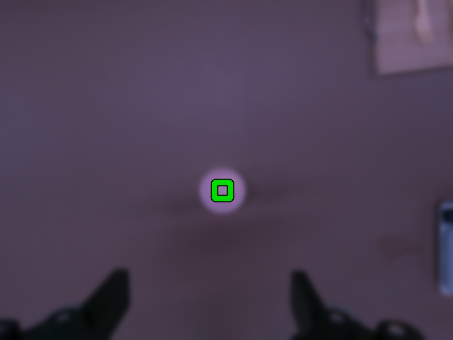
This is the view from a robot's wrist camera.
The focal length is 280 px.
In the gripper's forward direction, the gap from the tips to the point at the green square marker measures 0.380 meters.
